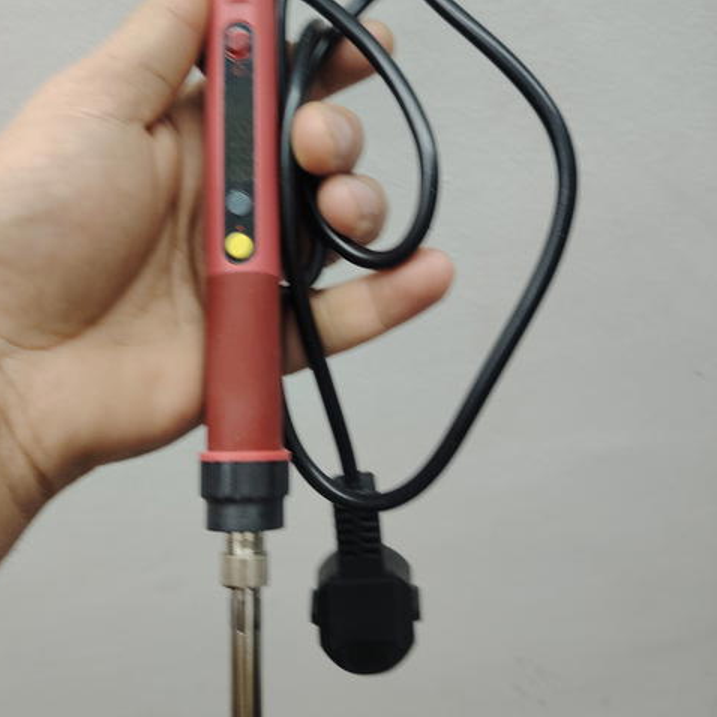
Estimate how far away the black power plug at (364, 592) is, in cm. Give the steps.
Endpoints: (364, 511), (364, 676)
Physical size ≈ 5.9 cm
Size in pixels = 676 - 511 = 165 px
Focal length ≈ 830 px
Depth = focal length × physical size / size in pixels = 830 × 5.9 / 165 = 29.7 cm
